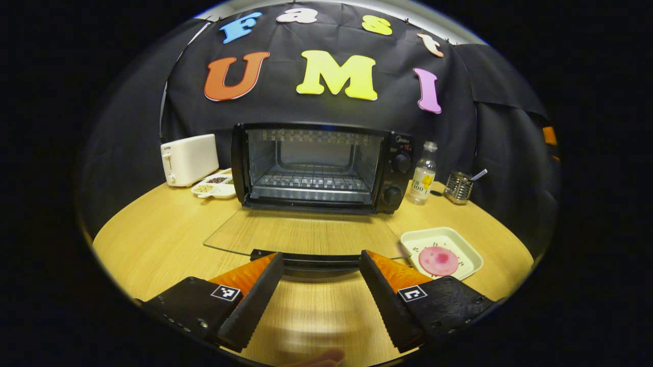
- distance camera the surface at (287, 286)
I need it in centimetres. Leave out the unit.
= 16.1
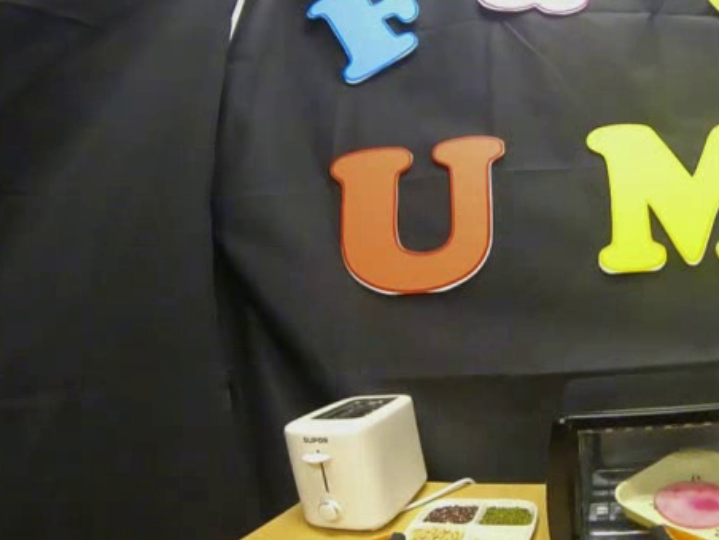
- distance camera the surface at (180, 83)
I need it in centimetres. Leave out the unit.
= 86.2
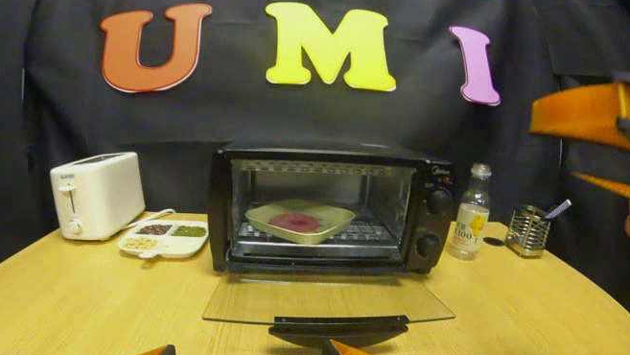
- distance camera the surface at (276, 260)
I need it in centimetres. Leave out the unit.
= 41.7
